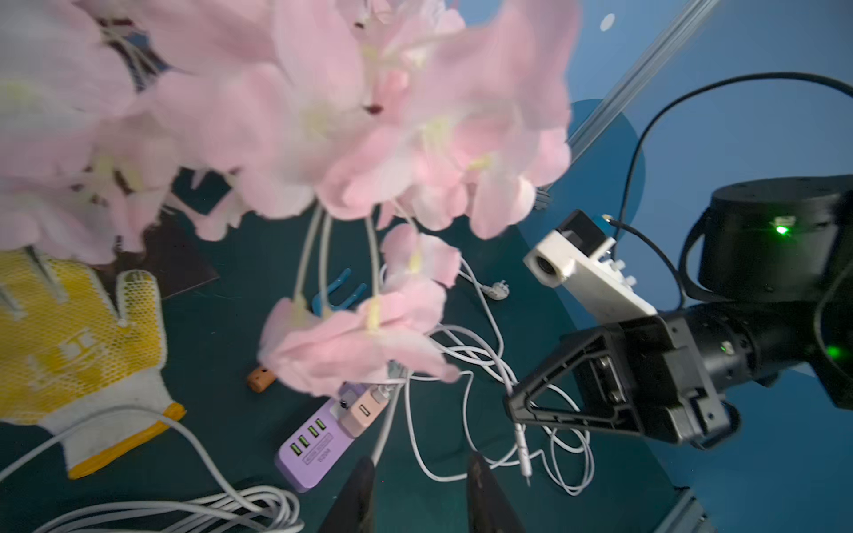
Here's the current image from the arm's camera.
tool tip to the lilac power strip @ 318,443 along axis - 0.138 m
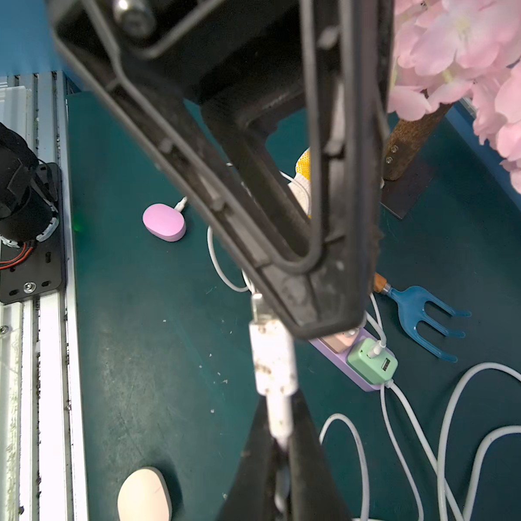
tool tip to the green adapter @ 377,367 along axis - 0.162 m
